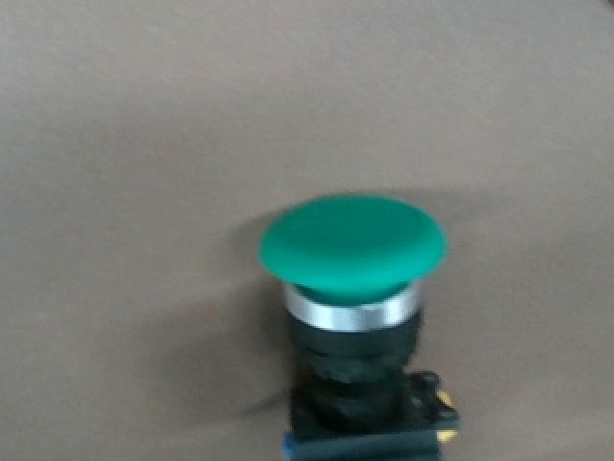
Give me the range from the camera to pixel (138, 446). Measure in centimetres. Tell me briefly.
About 19.1cm from the camera.
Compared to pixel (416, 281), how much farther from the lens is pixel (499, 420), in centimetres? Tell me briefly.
Roughly 3.5cm.
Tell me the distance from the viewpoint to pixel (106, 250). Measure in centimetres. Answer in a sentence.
Its depth is about 17.6cm.
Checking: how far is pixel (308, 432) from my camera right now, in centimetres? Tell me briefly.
17.0cm from the camera.
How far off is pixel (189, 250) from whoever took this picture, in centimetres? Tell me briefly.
17.8cm, roughly.
